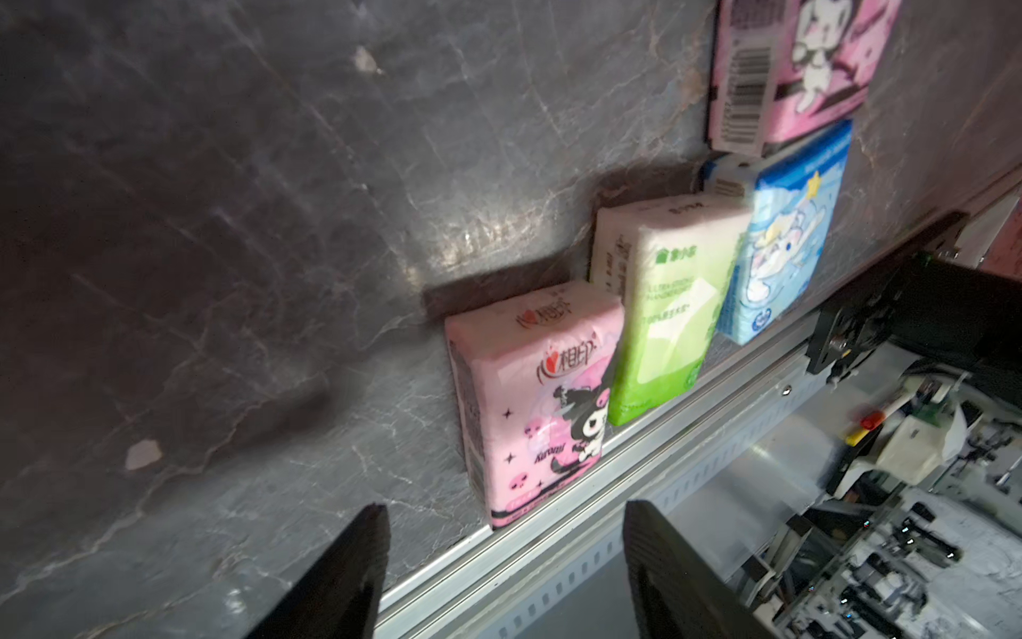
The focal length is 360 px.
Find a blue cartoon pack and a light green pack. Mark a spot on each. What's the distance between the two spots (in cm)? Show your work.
Blue cartoon pack: pixel (789, 185), depth ≈ 12.7 cm
Light green pack: pixel (665, 249), depth ≈ 10.7 cm
Offset across the image ≈ 5.8 cm
Depth offset = 12.7 − 10.7 = 2.0 cm
Straight-line distance = √(offset across the image² + depth offset²) = √(5.8² + 2.0²) = 6.1 cm
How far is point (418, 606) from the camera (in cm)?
17.5
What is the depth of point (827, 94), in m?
0.113
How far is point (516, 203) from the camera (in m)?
0.108
